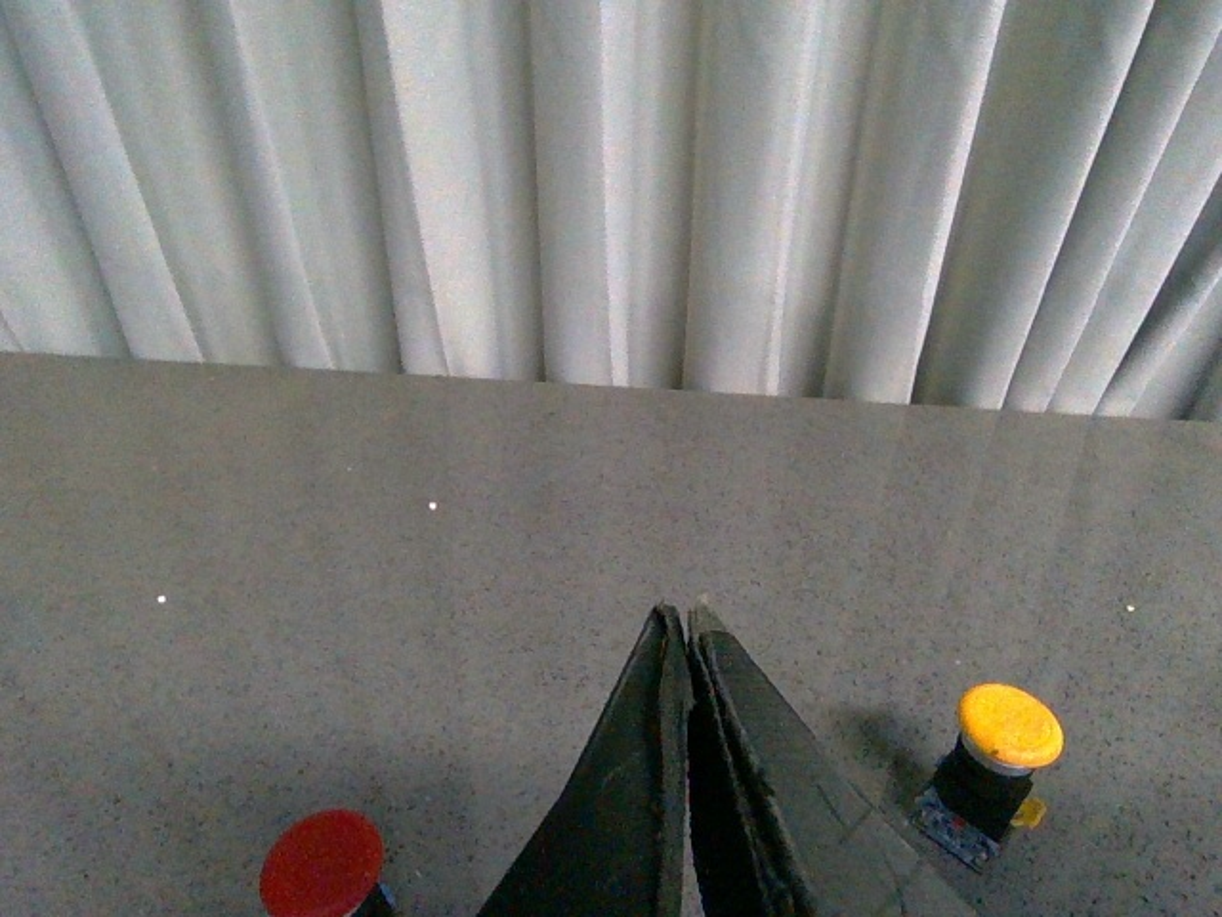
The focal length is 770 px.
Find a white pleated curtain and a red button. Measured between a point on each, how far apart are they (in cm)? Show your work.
White pleated curtain: at (611, 191), depth: about 60.4 cm
Red button: at (321, 864), depth: about 23.1 cm
Difference in the image plane: about 35.3 cm
Depth difference = 60.4 - 23.1 = 37.3 cm
Total distance = sqrt(difference in the image plane^2 + depth difference^2) = sqrt(35.3^2 + 37.3^2) = 51.4 cm
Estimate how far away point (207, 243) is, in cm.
67.2
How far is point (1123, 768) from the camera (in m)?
0.36
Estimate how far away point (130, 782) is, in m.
0.34
